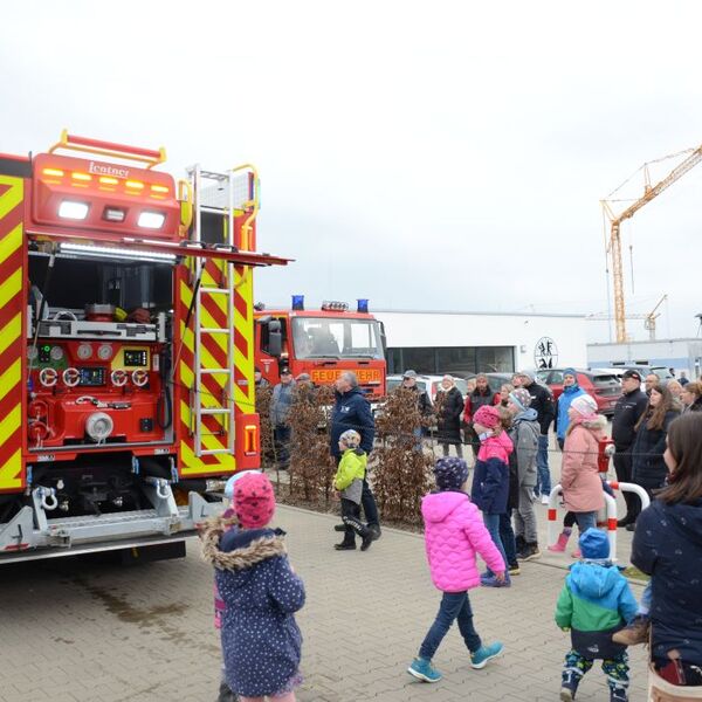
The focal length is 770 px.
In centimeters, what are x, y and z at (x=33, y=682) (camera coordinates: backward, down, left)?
(-472, 203, 195)

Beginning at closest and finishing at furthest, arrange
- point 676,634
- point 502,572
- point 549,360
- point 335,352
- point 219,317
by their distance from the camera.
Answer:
point 676,634 → point 502,572 → point 219,317 → point 335,352 → point 549,360

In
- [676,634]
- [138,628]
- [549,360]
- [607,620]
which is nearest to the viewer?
[676,634]

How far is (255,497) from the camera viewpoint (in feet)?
10.9

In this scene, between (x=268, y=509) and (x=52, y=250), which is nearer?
(x=268, y=509)

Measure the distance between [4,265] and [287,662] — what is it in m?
3.86

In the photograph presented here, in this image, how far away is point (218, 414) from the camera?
6.79 meters

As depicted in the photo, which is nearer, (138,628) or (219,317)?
(138,628)

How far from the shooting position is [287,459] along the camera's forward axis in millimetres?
12961

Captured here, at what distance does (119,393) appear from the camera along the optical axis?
21.9 feet

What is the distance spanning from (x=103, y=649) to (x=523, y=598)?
127 inches

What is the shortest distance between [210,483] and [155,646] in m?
1.87

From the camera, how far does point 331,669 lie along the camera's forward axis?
4.85 meters

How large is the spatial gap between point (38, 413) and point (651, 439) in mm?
6024

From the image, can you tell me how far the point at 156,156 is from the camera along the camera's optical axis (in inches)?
257

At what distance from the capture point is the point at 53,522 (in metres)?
5.87

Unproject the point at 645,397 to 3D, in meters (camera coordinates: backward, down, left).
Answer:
(-8.95, 0.54, -3.42)

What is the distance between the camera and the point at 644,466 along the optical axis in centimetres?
808

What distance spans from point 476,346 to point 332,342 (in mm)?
20617

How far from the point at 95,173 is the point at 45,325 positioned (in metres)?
1.28

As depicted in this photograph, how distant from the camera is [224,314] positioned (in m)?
6.79

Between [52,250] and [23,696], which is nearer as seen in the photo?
[23,696]

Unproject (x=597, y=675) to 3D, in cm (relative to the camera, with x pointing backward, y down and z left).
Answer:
(-465, 196, -149)
